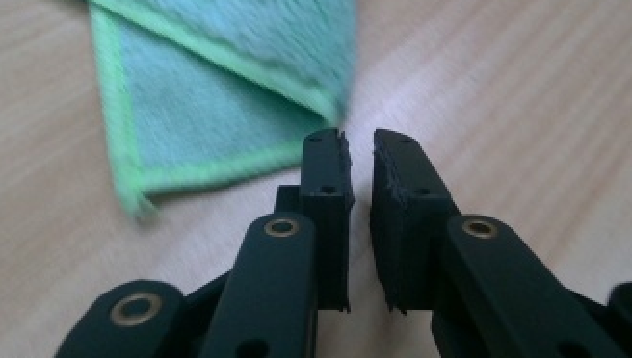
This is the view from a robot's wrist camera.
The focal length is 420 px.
Question: Which one is more in the foreground, the spot at pixel 12,143 or the spot at pixel 355,6?
Answer: Of the spot at pixel 355,6 and the spot at pixel 12,143, the one nearer the lens is the spot at pixel 12,143.

Question: What distance is the spot at pixel 101,93 from the camera at?
Answer: The spot at pixel 101,93 sits 4.8 in from the camera.

Question: Tell me the distance between the camera and the spot at pixel 334,101.
Answer: Looking through the camera, the spot at pixel 334,101 is about 4.8 in away.

Question: At what distance from the camera does the spot at pixel 505,102 appear?
Answer: The estimated depth of the spot at pixel 505,102 from the camera is 5.0 in.

Question: What is the depth value of the spot at pixel 378,297?
Answer: The distance between the lens and the spot at pixel 378,297 is 4.1 in.

Question: Tell me the distance between the camera and the spot at pixel 584,16.
Answer: Seen from the camera, the spot at pixel 584,16 lies at a depth of 5.6 in.

